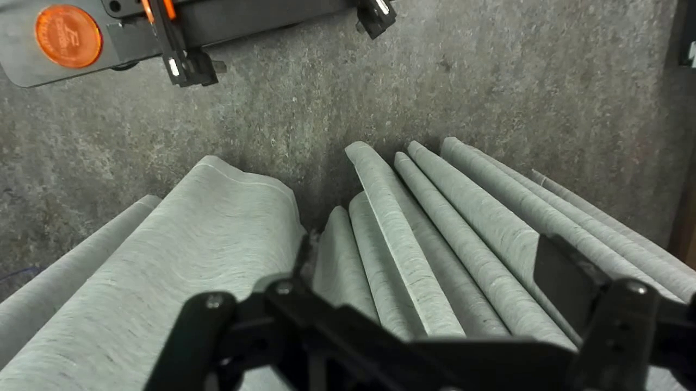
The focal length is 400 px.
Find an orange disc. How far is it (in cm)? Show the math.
Location: (68, 36)
Edge pixels: (35, 36), (102, 36)
Span in the image = 102 - 35 = 67 px
Actual span: about 7.3 cm
Depth = focal length * actual span / span in the image = 400 * 7.3 / 67 = 43.6 cm
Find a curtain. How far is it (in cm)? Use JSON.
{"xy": [403, 233], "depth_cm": 72.2}
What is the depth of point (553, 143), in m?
1.573
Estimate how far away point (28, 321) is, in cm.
65.7
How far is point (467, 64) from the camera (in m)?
1.442
